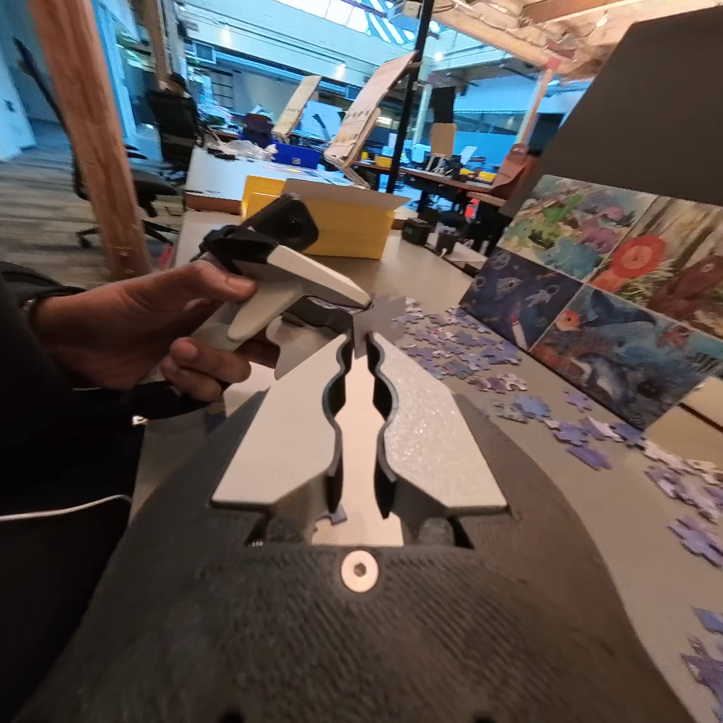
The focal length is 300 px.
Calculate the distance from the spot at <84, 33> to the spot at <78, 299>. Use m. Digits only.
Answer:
1.92
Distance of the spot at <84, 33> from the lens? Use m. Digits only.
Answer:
1.23
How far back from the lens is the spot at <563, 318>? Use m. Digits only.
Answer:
0.40
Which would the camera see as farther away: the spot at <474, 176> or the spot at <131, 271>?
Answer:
spot at <474, 176>
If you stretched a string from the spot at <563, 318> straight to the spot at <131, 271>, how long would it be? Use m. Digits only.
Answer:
2.16
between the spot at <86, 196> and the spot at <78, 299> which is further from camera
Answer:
spot at <86, 196>
